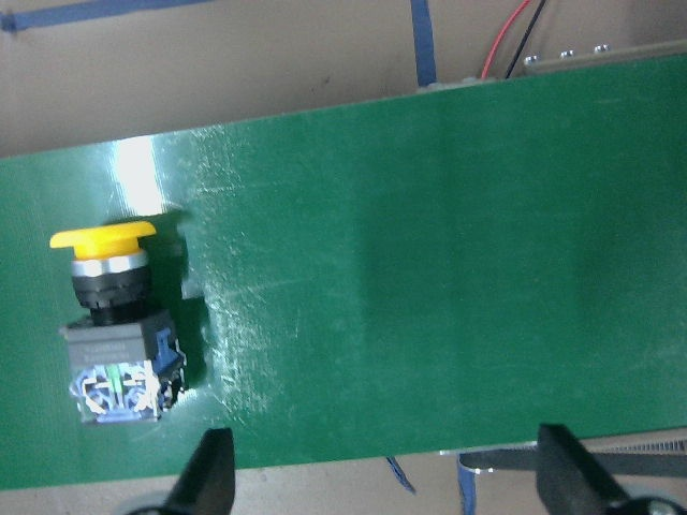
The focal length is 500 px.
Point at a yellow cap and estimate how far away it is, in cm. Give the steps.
Position in the image: (103, 241)
Edge pixels: (101, 227), (105, 258)
Apparent span = √((105 - 101)² + (258 - 227)²) = 31 px
Physical span ≈ 1.3 cm
Depth = focal length × physical span / apparent span = 500 × 1.3 / 31 = 21.0 cm
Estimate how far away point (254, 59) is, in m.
0.275
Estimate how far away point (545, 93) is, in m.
0.203
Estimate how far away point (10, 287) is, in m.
0.216
